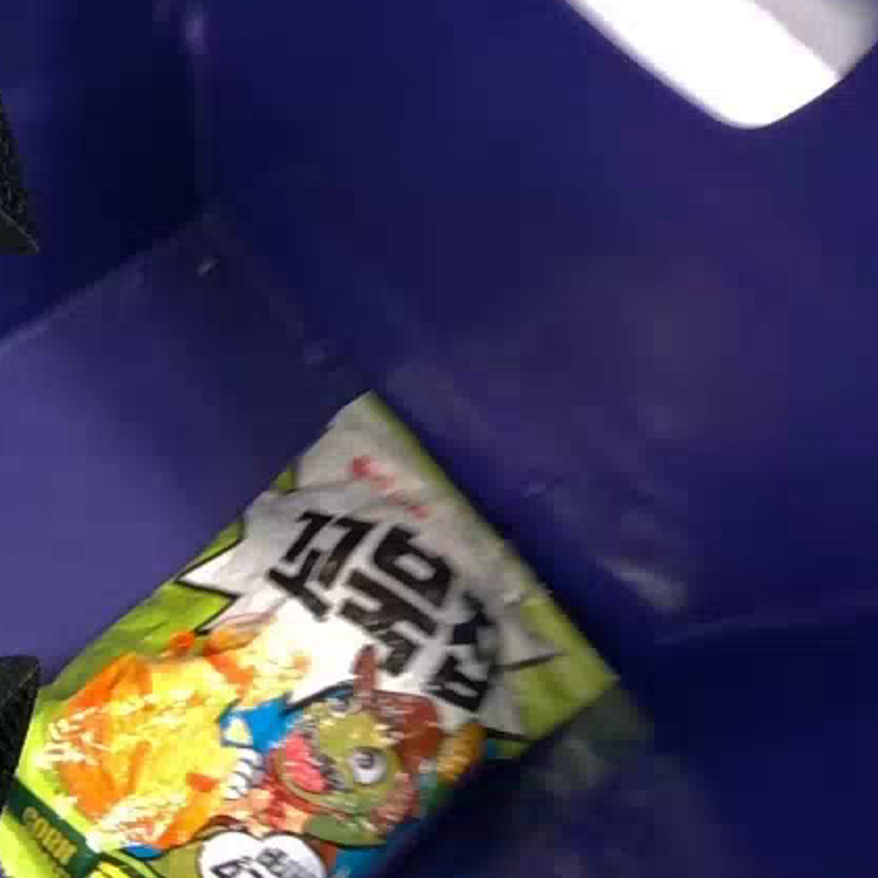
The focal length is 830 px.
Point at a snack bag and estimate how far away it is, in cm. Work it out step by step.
Pixel: (312, 684)
Opposite edges: (148, 596), (382, 866)
Size in pixels = √((382 − 148)² + (866 − 596)²) = 357 px
Physical size ≈ 14.3 cm
Depth = focal length × physical size ÷ size in pixels = 830 × 14.3 ÷ 357 = 33.2 cm
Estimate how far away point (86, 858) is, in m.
0.29
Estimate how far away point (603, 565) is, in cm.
34.2
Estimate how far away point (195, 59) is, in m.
0.33
